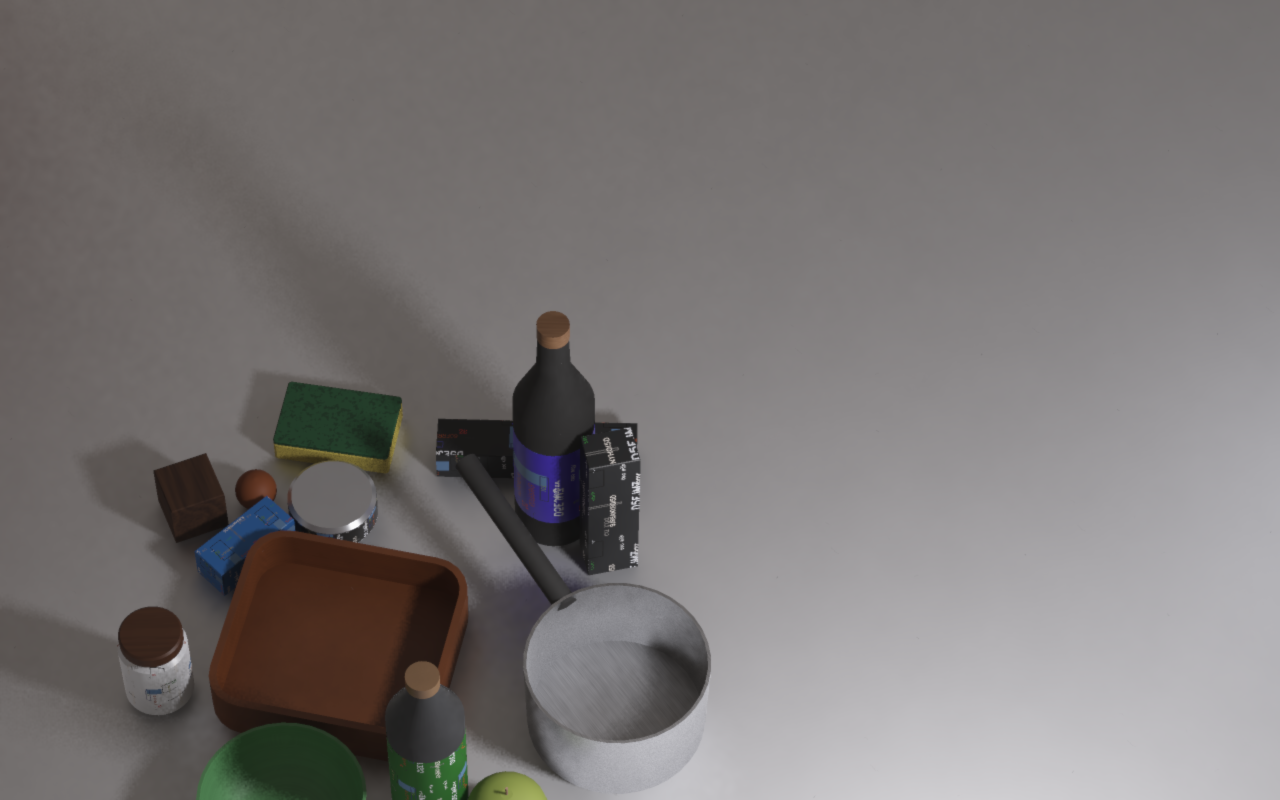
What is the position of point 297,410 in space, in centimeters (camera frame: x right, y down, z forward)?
(-33.2, 1.0, 341.9)

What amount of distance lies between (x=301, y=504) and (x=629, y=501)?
324mm

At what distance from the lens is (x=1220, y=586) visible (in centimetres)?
335.2

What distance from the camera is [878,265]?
3573 mm

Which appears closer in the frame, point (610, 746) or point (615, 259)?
point (610, 746)

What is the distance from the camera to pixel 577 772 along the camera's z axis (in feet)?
10.47

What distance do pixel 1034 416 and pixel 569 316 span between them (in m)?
0.47

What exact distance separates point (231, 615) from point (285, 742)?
0.14 m

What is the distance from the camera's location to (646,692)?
326.8cm

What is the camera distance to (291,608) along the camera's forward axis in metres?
3.32

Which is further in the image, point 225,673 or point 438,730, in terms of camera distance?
point 225,673

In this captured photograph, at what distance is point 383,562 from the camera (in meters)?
3.31

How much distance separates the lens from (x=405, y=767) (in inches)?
121.63

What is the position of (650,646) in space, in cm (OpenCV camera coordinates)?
(1.0, 23.1, 329.7)

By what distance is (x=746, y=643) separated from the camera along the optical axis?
10.847 feet

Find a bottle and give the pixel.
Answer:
[551, 436]

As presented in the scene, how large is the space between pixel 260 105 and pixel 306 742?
79.4 cm

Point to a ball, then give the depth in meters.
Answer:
(255, 487), 3.356 meters

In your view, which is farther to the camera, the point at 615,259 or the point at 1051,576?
the point at 615,259
